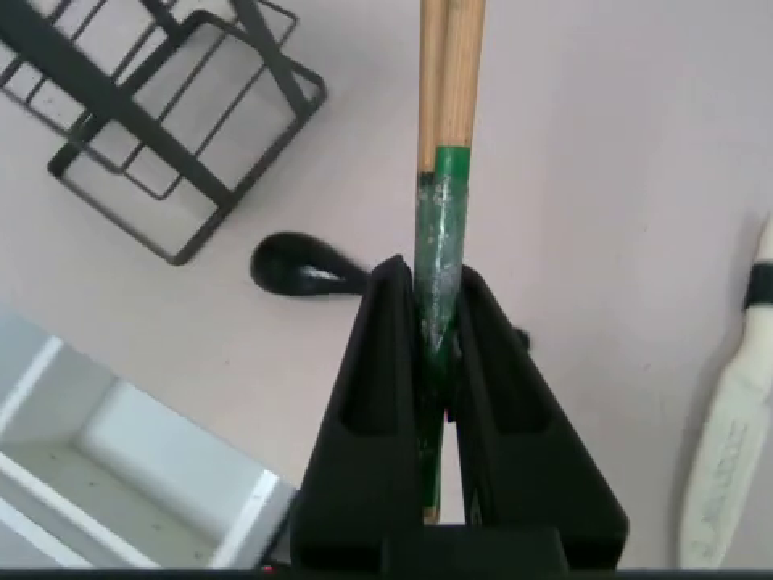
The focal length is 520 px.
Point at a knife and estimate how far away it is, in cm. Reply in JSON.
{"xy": [731, 443], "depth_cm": 26.8}
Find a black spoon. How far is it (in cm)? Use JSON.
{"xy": [301, 268], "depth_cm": 29.6}
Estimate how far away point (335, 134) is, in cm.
34.9
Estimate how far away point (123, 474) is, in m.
0.699
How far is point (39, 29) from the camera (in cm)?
17.0
